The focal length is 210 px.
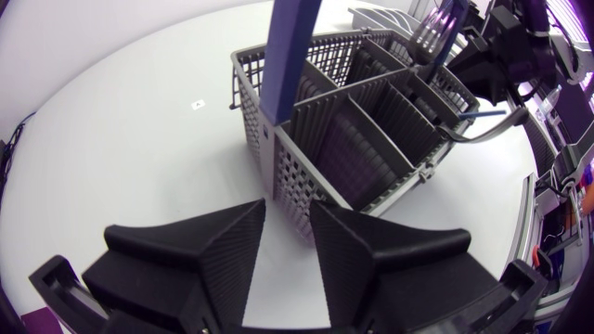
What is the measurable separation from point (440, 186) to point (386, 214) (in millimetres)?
107

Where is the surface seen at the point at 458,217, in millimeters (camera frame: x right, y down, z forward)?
(233, 91, 208)

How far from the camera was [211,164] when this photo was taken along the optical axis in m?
0.23

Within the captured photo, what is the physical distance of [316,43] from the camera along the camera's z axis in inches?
7.58

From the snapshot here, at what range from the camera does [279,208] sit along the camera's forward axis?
0.665 ft

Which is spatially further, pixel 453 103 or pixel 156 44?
pixel 156 44

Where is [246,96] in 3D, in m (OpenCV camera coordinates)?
(-0.031, -0.041, 0.153)

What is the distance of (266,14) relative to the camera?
0.47 metres

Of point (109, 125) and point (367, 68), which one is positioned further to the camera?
point (109, 125)

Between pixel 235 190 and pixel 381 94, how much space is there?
0.18 meters

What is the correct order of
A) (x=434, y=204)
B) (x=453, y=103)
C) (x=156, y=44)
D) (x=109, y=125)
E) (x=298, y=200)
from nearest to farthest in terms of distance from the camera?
(x=298, y=200)
(x=453, y=103)
(x=434, y=204)
(x=109, y=125)
(x=156, y=44)

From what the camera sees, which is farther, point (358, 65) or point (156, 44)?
point (156, 44)

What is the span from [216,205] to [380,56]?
24.0cm

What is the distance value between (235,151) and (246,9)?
0.48 meters

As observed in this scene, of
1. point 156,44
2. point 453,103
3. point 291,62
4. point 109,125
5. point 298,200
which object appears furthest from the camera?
point 156,44

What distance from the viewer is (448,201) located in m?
0.22

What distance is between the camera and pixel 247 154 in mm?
236

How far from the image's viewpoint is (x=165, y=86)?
0.958 feet

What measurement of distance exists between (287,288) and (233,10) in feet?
2.08

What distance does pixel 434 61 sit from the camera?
191 millimetres

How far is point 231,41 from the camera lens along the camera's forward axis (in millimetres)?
378

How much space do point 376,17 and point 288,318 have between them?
2.088 ft

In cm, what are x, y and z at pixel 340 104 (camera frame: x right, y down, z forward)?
(4.1, -3.7, 16.0)
